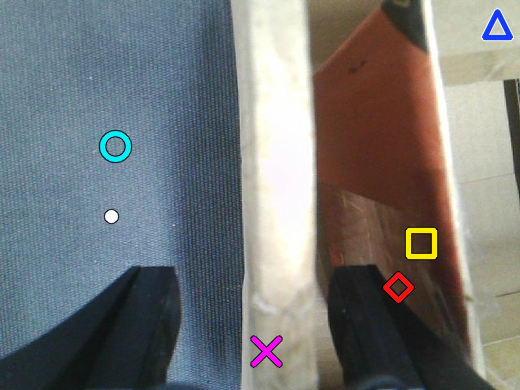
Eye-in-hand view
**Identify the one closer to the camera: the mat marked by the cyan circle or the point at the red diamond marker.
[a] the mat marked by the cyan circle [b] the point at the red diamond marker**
b

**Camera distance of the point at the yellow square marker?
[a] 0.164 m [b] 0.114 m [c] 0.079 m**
b

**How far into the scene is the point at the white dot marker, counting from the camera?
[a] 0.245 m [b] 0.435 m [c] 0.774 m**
a

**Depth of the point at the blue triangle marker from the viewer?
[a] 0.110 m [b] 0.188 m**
b

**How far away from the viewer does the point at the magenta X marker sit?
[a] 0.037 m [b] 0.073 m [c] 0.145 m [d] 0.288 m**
b

